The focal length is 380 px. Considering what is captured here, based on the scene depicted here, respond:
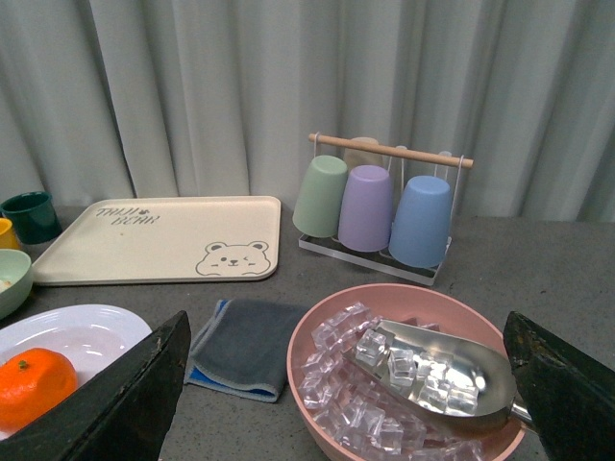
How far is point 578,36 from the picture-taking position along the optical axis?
61.6 cm

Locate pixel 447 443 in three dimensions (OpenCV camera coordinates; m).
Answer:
(0.108, 0.161, 0.294)

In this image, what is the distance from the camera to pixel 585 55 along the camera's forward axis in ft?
2.070

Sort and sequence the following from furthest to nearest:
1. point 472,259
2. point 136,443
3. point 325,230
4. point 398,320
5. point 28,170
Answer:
point 28,170 > point 472,259 > point 325,230 > point 398,320 > point 136,443

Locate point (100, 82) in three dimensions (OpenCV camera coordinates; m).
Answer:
(-0.367, -0.271, 0.671)

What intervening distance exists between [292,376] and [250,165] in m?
0.530

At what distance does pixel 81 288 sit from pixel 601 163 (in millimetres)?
920

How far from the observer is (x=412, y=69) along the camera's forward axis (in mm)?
667

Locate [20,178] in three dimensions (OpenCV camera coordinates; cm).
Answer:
(-57.3, -11.4, 75.5)

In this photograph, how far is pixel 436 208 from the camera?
1.573ft

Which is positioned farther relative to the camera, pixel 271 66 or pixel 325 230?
pixel 271 66

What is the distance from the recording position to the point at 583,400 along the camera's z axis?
0.075 meters

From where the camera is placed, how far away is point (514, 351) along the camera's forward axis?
0.096 metres

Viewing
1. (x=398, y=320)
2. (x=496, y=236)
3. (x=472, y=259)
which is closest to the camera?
(x=398, y=320)

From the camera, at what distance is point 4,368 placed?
36.4cm

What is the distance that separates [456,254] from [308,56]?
409mm

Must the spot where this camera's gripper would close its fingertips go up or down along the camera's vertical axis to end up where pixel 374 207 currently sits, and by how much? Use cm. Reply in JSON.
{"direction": "up", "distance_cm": 5.9}

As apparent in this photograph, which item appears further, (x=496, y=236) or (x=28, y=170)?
(x=28, y=170)

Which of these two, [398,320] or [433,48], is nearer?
[398,320]

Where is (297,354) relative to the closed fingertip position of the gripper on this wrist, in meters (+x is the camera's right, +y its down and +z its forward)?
(-0.018, 0.087, 0.249)

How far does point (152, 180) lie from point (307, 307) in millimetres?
456

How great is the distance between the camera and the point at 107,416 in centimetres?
6.6

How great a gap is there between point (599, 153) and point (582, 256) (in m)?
0.198

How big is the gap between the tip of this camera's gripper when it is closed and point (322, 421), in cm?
25.3

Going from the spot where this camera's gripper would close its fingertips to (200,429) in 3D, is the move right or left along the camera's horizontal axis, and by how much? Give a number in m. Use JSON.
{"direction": "left", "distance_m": 0.114}

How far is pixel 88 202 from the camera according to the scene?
0.796 metres

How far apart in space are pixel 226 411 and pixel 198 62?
0.530 meters
